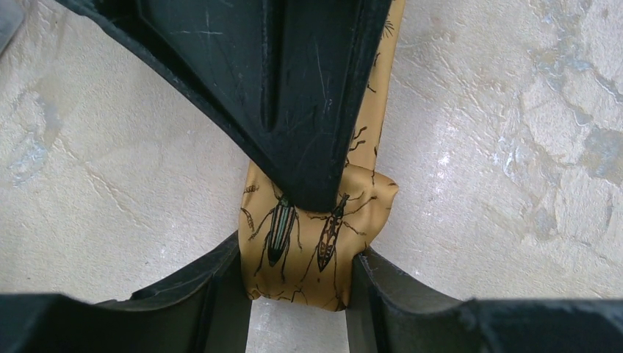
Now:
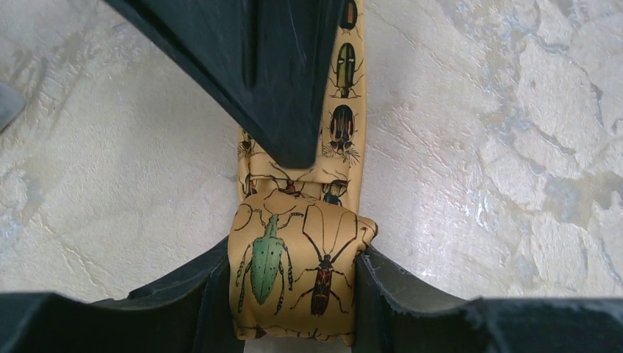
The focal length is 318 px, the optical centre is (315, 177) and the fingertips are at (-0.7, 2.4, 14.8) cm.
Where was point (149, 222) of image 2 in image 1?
[169, 153]
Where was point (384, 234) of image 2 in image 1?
[406, 179]
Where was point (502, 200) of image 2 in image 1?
[536, 150]
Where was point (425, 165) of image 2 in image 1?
[459, 107]
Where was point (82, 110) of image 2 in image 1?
[87, 26]
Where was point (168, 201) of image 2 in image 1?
[186, 132]
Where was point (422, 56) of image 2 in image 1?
out of view
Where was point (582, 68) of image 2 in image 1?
out of view
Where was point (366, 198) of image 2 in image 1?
[391, 139]
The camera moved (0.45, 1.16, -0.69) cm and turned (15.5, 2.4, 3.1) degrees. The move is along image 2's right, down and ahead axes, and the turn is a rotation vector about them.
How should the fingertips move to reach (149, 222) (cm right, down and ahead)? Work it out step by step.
In image 1: (169, 153)
Lens distortion: small
Corrected for the turn = (169, 153) rotated by (-15.5, -2.4, -3.1) degrees = (151, 249)
Shift in y = 249 − 222 = 27 px
Pixels from centre = 249 − 177 = 72 px
Depth = (focal length × move down − pixels from centre × move ahead) ÷ shift = (318 × 1.16 − 72 × (-0.69)) ÷ 27 = (368.88 − (-49.68)) ÷ 27 = 418.56 ÷ 27 = 15.5 cm
Right of the camera = (x − centre x) × depth ÷ focal length = (149 − 315) × 15.5 ÷ 318 = -8.1 cm
Down from the camera = (y − centre y) × depth ÷ focal length = (222 − 177) × 15.5 ÷ 318 = 2.2 cm
From the fingertips = (right, down, depth) − fingertips = (-8.1, 2.2, 15.5) − (-0.7, 2.4, 14.8) = (-7.4, -0.2, 0.7) cm
Between the fingers? no
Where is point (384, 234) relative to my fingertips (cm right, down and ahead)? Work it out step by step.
In image 1: (406, 179)
Lens distortion: small
Corrected for the turn = (406, 179) rotated by (-15.5, -2.4, -3.1) degrees = (397, 262)
Shift in y = 262 − 234 = 28 px
Pixels from centre = 262 − 177 = 85 px
Depth = (focal length × move down − pixels from centre × move ahead) ÷ shift = (318 × 1.16 − 85 × (-0.69)) ÷ 28 = (368.88 − (-58.65)) ÷ 28 = 427.53 ÷ 28 = 15.3 cm
Right of the camera = (x − centre x) × depth ÷ focal length = (384 − 315) × 15.3 ÷ 318 = 3.3 cm
Down from the camera = (y − centre y) × depth ÷ focal length = (234 − 177) × 15.3 ÷ 318 = 2.7 cm
From the fingertips = (right, down, depth) − fingertips = (3.3, 2.7, 15.3) − (-0.7, 2.4, 14.8) = (4.0, 0.3, 0.5) cm
Between the fingers? maybe
